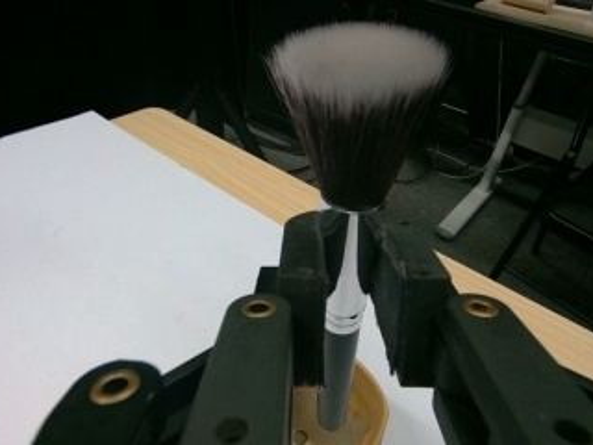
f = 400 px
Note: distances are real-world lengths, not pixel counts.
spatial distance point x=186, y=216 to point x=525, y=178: 1708mm
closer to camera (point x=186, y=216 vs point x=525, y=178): point x=186, y=216
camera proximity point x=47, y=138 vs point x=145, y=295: point x=145, y=295
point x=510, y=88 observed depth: 1468mm
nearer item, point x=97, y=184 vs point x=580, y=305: point x=97, y=184
